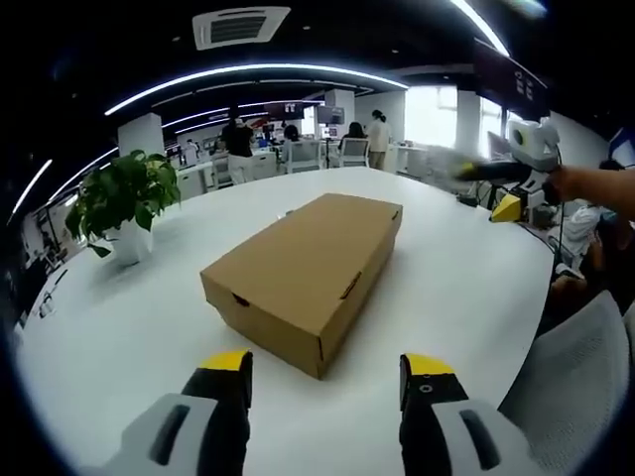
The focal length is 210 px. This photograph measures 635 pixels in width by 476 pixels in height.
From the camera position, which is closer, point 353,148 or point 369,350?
point 369,350

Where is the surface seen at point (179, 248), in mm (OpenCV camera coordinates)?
(-378, -24, 438)

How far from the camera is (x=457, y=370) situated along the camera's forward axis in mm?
181

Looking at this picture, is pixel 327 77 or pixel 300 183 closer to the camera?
pixel 300 183

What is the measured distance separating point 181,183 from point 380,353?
3188 millimetres

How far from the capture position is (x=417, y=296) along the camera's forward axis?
0.289 metres

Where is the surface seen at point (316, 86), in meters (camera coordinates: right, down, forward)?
(-0.299, -4.609, 4.234)

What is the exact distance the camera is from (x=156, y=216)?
27.39 inches

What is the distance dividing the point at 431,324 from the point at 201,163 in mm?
5307

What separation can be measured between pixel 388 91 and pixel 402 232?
595.4 centimetres

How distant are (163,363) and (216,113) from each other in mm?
6861

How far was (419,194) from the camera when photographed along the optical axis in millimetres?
723

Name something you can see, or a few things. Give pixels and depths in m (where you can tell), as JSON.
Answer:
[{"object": "white pot", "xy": [131, 244]}, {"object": "white desk", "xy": [119, 337]}, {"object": "brown shoe box", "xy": [308, 273], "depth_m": 0.197}]

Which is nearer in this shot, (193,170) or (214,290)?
(214,290)

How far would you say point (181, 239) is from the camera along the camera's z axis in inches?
18.99

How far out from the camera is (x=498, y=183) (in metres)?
0.233

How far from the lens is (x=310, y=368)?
0.182 meters

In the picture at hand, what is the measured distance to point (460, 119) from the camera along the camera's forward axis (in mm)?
2990
